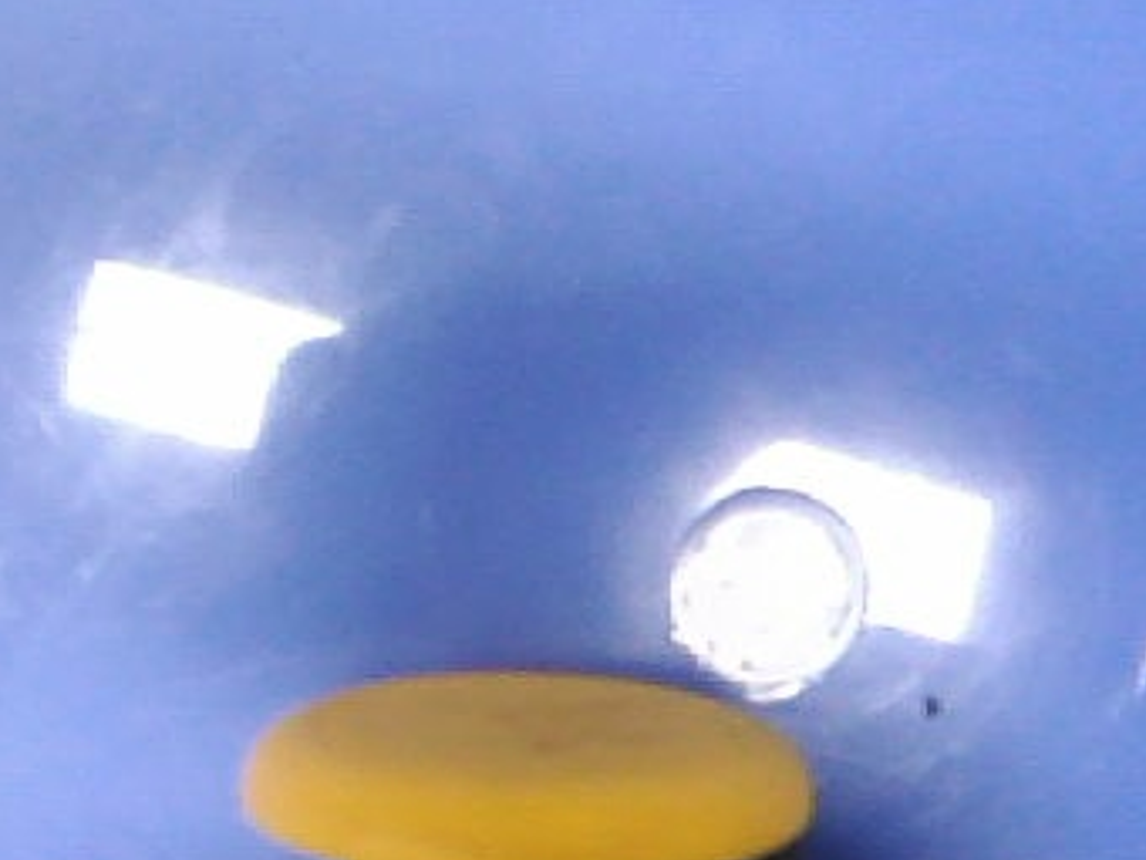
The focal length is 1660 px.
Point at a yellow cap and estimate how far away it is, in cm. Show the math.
Position in the image: (520, 817)
Edge pixels: (251, 816), (807, 816)
Size in the image = 807 - 251 = 556 px
True size ~ 3.8 cm
Depth = focal length * true size / size in the image = 1660 * 3.8 / 556 = 11.3 cm
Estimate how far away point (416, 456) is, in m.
0.130
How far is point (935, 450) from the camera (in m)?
0.128
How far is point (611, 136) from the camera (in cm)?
12.6
